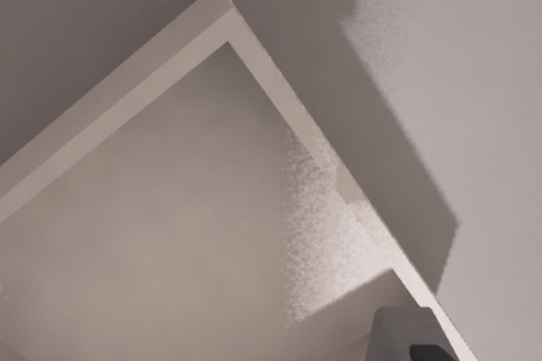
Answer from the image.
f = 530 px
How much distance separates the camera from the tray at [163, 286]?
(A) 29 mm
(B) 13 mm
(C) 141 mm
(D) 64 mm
(C)
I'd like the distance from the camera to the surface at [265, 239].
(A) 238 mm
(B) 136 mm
(B)
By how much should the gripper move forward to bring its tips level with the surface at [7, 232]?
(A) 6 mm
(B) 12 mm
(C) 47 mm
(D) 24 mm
(C)
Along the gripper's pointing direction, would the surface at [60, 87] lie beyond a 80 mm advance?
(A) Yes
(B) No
(B)
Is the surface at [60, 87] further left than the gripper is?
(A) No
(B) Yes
(B)
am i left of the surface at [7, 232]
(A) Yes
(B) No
(B)
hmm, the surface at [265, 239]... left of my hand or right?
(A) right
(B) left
(A)
